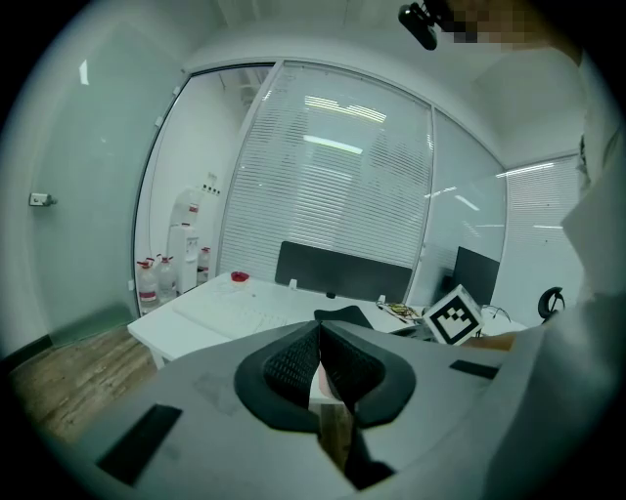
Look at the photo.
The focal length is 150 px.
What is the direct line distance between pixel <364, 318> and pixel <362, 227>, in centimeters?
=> 47.9
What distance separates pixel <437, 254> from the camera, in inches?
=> 33.2
